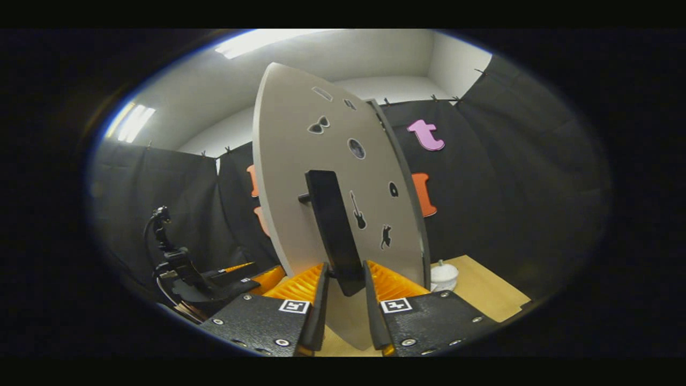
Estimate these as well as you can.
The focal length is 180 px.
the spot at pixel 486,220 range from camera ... 67.9 centimeters
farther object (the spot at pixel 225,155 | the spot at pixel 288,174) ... the spot at pixel 225,155
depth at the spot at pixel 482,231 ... 67.9 centimeters
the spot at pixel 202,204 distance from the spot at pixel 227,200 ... 15.0 centimeters
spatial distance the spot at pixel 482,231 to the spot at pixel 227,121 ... 233.6 centimeters
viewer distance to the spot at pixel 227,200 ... 66.1 centimeters
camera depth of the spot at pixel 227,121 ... 130.7 centimeters
